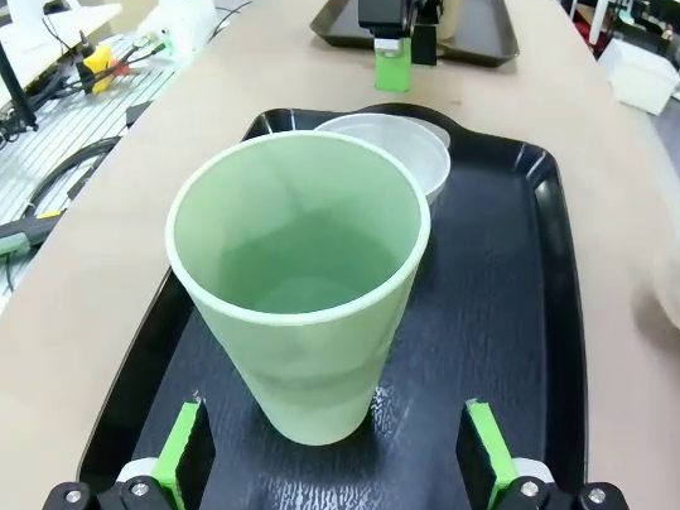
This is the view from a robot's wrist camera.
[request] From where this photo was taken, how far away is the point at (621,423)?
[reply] From the viewpoint of this photo, the point at (621,423) is 256 millimeters away.
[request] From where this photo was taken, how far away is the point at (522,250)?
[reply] From the viewpoint of this photo, the point at (522,250) is 349 millimeters away.
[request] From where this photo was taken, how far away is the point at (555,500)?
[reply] From the viewpoint of this photo, the point at (555,500) is 86 millimeters away.
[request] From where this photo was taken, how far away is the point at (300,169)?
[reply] From the viewpoint of this photo, the point at (300,169) is 183 millimeters away.
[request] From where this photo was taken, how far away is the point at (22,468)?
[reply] From the viewpoint of this photo, the point at (22,468) is 234 millimeters away.
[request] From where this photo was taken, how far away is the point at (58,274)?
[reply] From the viewpoint of this photo, the point at (58,274) is 342 millimeters away.
